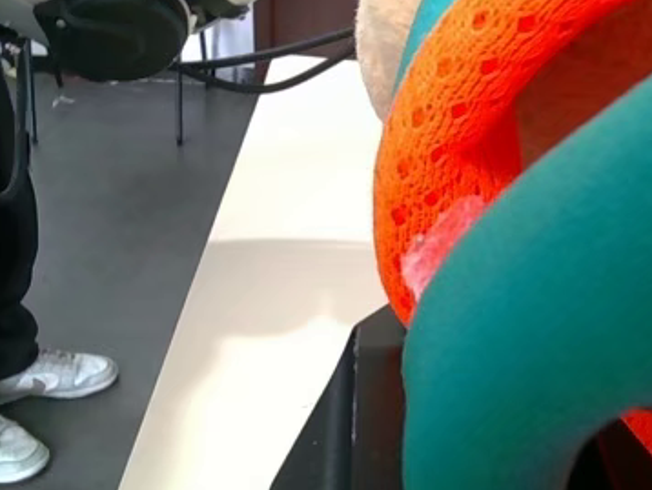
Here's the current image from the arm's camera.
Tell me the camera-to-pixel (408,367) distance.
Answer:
5.9 centimetres
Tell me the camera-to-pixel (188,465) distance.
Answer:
32.0 centimetres
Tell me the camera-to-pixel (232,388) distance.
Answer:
35.9 centimetres
